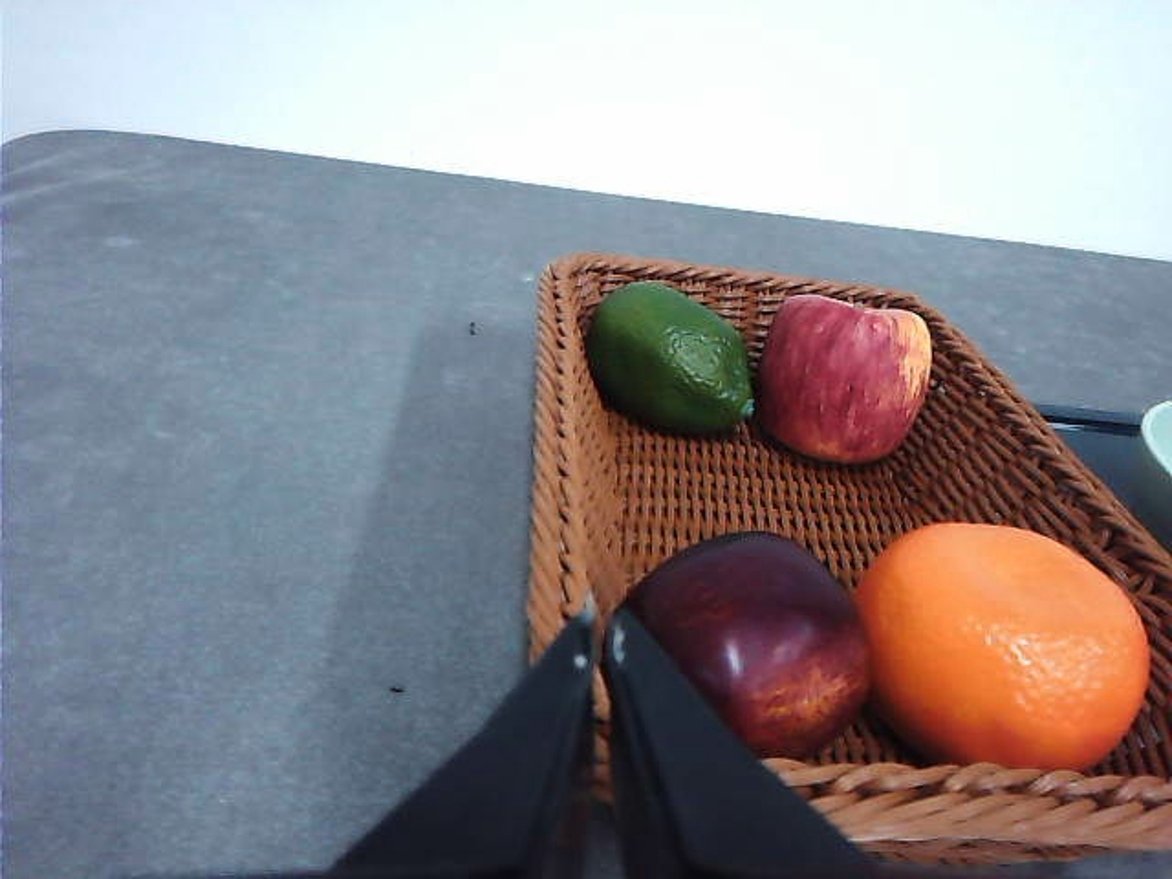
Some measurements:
Looking at the picture, is the wicker basket near 625,493 down or up from the green avocado-like fruit near 669,361? Just say which.
=> down
So the gripper opens to 4 centimetres. Is the red-yellow apple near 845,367 too wide for it?
=> yes
in this photo, which way does the red-yellow apple have to slide to end up at the wicker basket near 625,493: right or left?
=> left
Direction check: does moving the red-yellow apple to the green avocado-like fruit near 669,361 mean going left or right in the image?
=> left
Hey, can you tell me if the green avocado-like fruit near 669,361 is narrower than 7 centimetres?
=> yes
